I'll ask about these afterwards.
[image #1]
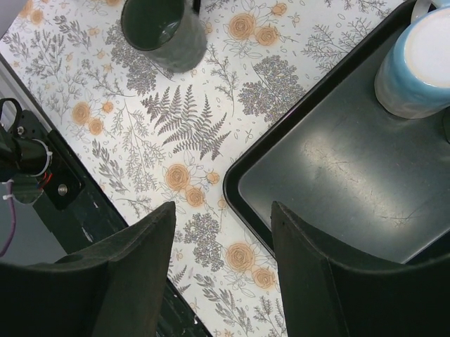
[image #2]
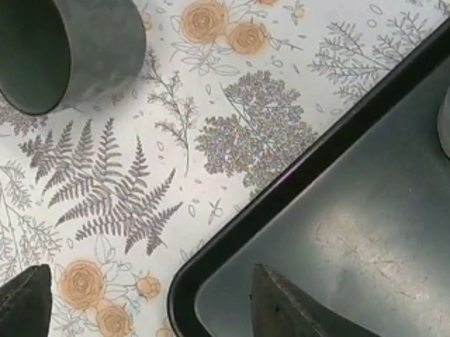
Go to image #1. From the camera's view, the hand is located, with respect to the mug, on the left.
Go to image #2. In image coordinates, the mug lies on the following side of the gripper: left.
